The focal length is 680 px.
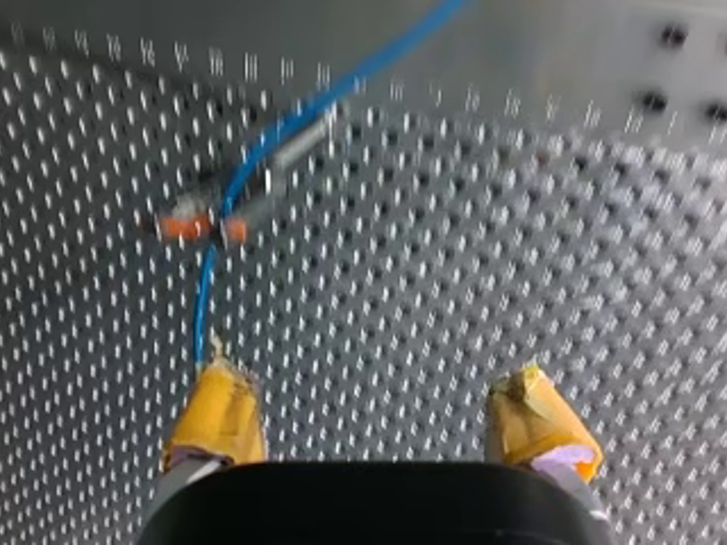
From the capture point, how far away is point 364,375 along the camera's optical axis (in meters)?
0.436

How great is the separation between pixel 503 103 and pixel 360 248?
11.4 cm

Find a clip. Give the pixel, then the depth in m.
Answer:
(203, 225), 0.239 m

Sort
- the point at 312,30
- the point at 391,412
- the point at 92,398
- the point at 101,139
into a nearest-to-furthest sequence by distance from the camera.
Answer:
1. the point at 312,30
2. the point at 101,139
3. the point at 391,412
4. the point at 92,398

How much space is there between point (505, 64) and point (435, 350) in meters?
0.172

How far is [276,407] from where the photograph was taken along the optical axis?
0.461 meters

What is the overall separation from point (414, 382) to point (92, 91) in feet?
0.847

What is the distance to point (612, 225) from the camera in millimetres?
365

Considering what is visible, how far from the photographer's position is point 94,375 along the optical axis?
1.589ft

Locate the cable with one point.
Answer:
(271, 141)

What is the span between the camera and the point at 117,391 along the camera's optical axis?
19.08 inches

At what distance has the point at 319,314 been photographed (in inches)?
16.74

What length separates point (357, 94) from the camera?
36.5cm

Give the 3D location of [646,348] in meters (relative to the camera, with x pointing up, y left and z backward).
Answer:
(-0.043, -0.160, -0.388)

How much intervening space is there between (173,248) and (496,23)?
0.231 metres

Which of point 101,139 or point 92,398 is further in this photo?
point 92,398

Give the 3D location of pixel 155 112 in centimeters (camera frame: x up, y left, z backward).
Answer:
(9.1, 11.8, -39.4)

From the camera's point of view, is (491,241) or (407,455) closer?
(491,241)

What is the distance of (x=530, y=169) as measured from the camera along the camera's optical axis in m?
0.362
